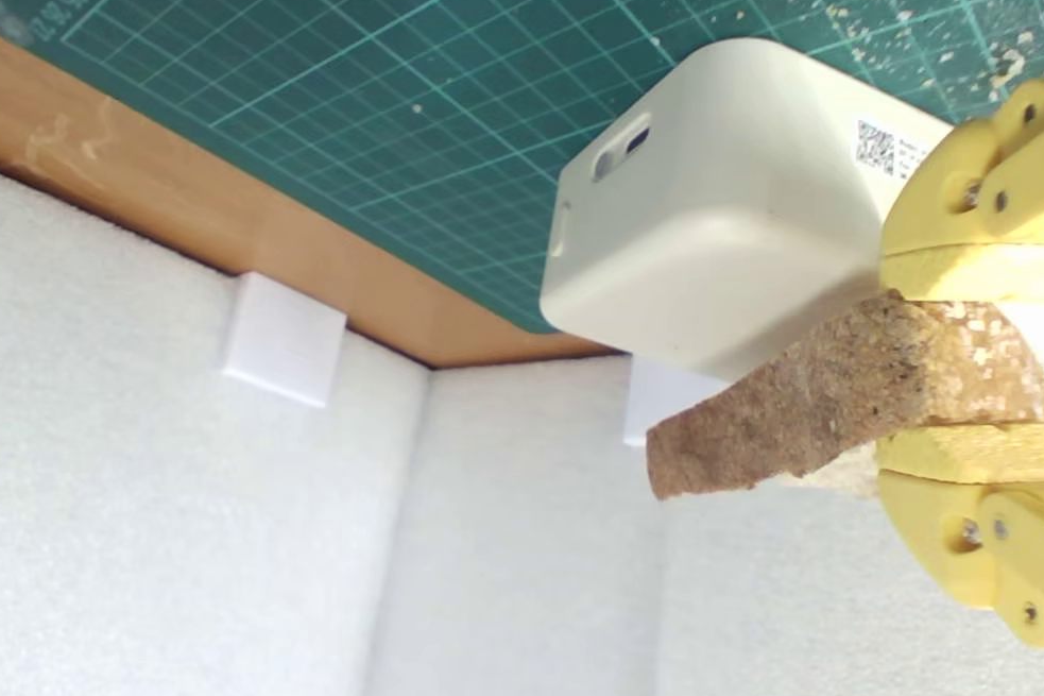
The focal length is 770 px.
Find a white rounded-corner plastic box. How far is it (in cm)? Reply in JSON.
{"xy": [730, 191], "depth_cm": 21.3}
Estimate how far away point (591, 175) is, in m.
0.277
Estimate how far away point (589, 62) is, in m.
0.245
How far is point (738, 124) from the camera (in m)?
0.217
